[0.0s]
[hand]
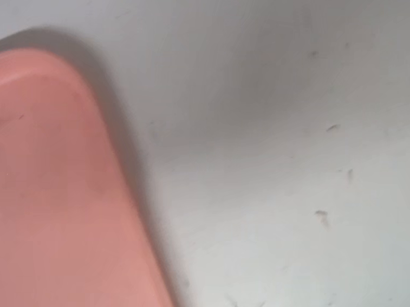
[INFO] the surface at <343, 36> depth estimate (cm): 17.5
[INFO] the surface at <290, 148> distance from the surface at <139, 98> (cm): 7.7
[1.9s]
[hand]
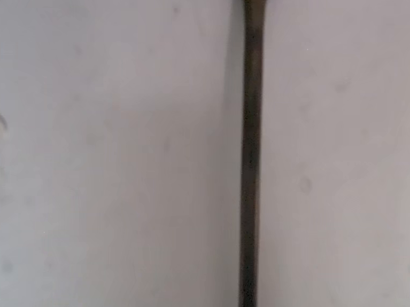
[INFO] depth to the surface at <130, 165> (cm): 8.9
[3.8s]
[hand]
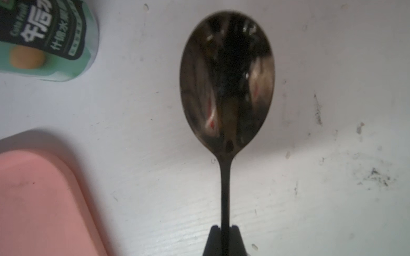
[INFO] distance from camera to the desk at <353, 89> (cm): 11.5
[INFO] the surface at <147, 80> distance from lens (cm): 13.4
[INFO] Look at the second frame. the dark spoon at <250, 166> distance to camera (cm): 8.6
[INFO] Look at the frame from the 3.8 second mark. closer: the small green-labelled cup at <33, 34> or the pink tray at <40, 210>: small green-labelled cup
